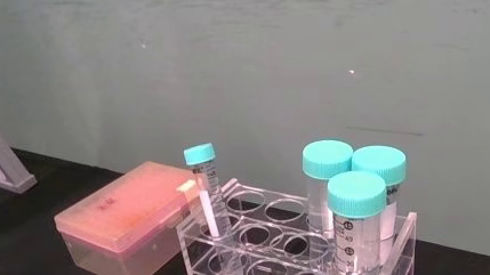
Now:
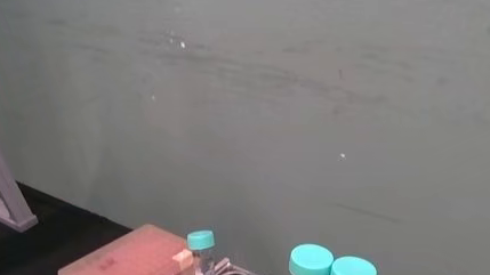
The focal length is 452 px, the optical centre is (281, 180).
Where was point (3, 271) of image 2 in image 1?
[4, 231]
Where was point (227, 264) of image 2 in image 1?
[236, 184]
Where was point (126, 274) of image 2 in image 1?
[127, 211]
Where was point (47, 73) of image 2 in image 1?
[31, 39]
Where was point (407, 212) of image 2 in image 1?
[429, 124]
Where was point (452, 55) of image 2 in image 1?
out of view
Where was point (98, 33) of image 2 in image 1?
out of view
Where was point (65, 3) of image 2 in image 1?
out of view
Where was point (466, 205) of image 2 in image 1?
out of view
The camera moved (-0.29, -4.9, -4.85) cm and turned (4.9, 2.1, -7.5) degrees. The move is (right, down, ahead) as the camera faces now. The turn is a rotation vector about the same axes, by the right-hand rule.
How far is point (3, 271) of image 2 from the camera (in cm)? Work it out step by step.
Match in image 1: (4, 231)
Lens distortion: small
Corrected for the turn = (4, 231) rotated by (-4.9, -2.1, 7.5) degrees = (-29, 233)
Shift in y = 233 - 271 = -38 px
Pixels from centre = 233 - 180 = 53 px
Depth = (focal length * move down - pixels from centre * move ahead) / shift = (452 * (-4.9) - 53 * (-4.85)) / (-38) = (-2214.8 - (-257.05)) / (-38) = -1957.75 / (-38) = 51.5 cm
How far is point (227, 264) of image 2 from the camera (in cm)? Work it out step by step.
Match in image 1: (236, 184)
Lens distortion: small
Corrected for the turn = (236, 184) rotated by (-4.9, -2.1, 7.5) degrees = (216, 216)
Shift in y = 216 - 264 = -48 px
Pixels from centre = 216 - 180 = 36 px
Depth = (focal length * move down - pixels from centre * move ahead) / shift = (452 * (-4.9) - 36 * (-4.85)) / (-48) = (-2214.8 - (-174.6)) / (-48) = -2040.2 / (-48) = 42.5 cm
